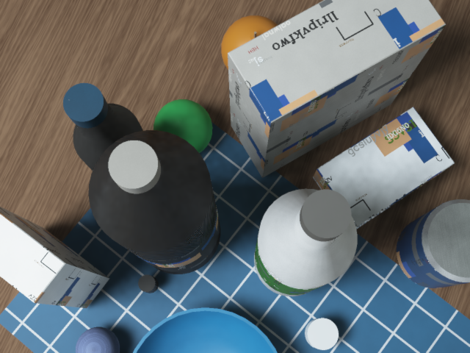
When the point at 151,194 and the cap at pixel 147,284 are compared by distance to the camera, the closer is the point at 151,194.
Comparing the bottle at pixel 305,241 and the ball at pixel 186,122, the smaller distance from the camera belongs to the bottle.
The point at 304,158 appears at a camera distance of 28.8 inches.
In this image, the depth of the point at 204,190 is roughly 18.8 inches.
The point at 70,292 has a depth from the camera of 23.4 inches.
